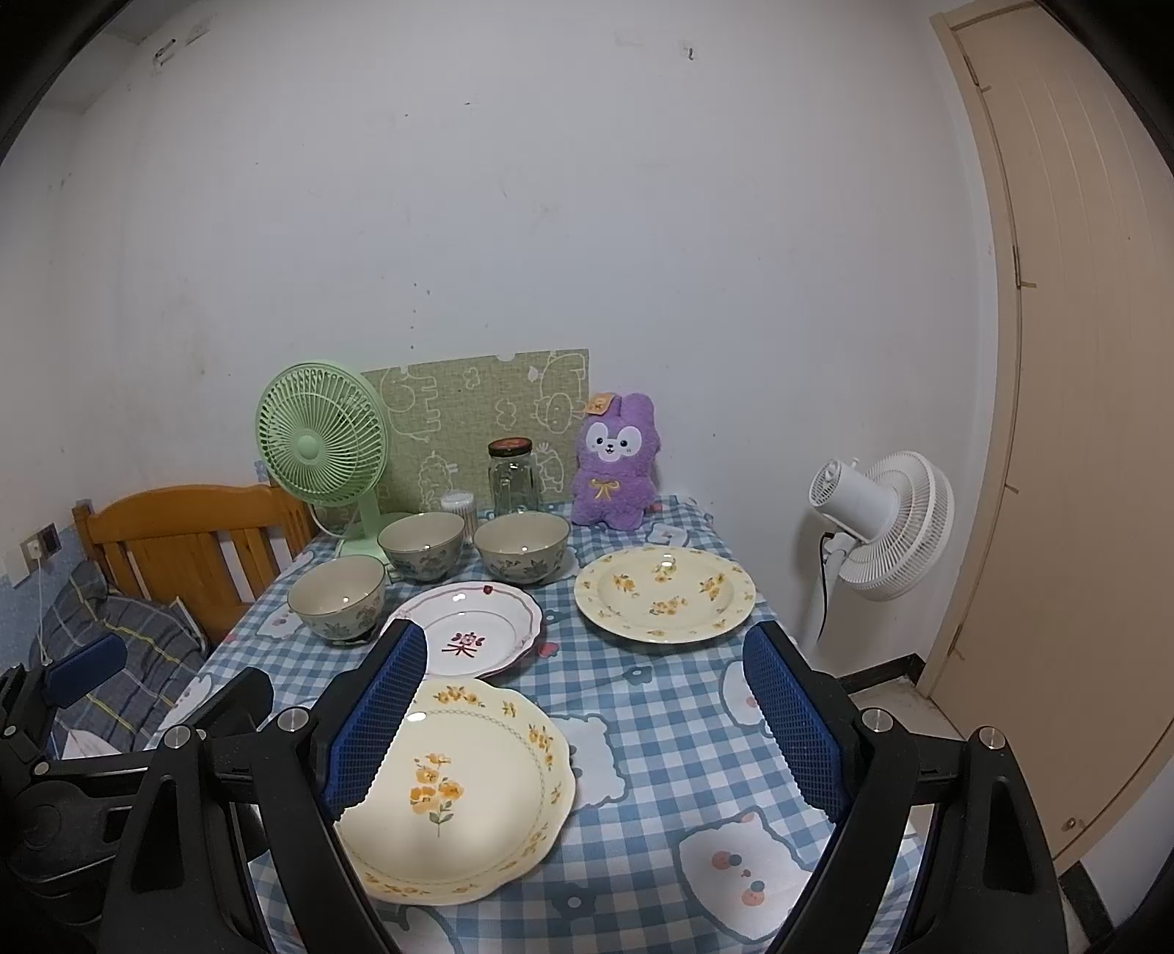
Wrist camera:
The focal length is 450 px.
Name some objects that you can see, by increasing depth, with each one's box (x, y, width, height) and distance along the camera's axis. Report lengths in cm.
- yellow floral plate: [336, 678, 239, 228], 29.6 cm
- white plate: [392, 580, 150, 98], 49.0 cm
- ceramic bowl: [288, 555, 98, 89], 49.5 cm
- green fan: [255, 362, 140, 201], 52.4 cm
- yellow floral plate: [575, 545, 181, 99], 54.4 cm
- ceramic bowl: [474, 511, 96, 74], 61.4 cm
- ceramic bowl: [378, 511, 86, 71], 63.0 cm
- white fan: [800, 451, 154, 202], 66.9 cm
- glass jar: [488, 437, 51, 79], 71.0 cm
- purple plush toy: [572, 393, 88, 138], 71.2 cm

